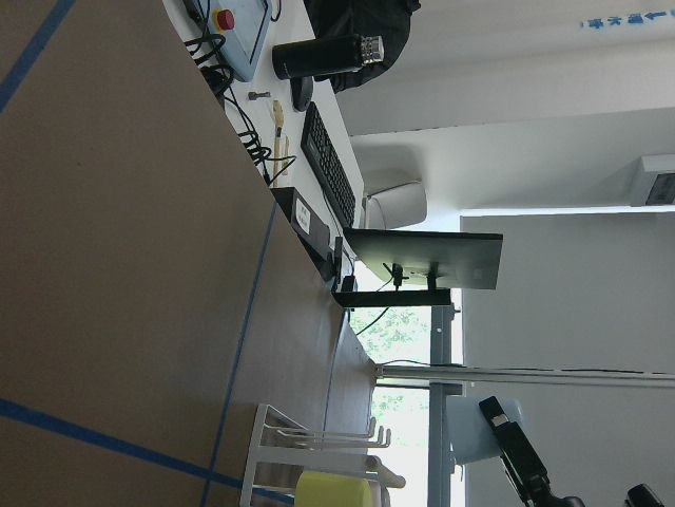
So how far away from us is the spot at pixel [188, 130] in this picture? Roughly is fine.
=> approx. 54 cm
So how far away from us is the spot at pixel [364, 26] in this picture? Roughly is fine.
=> approx. 156 cm
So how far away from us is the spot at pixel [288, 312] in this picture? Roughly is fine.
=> approx. 80 cm
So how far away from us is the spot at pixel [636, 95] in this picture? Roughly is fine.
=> approx. 206 cm
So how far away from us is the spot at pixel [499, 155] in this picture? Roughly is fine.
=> approx. 236 cm
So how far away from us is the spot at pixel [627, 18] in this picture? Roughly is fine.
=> approx. 208 cm
